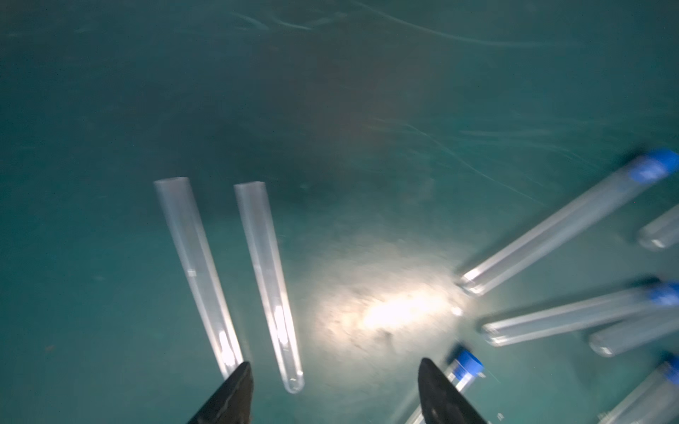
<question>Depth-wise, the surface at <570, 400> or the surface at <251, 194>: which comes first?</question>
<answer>The surface at <251, 194></answer>
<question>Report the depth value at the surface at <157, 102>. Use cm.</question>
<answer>14.4 centimetres</answer>
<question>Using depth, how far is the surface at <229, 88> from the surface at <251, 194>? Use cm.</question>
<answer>6.2 centimetres</answer>
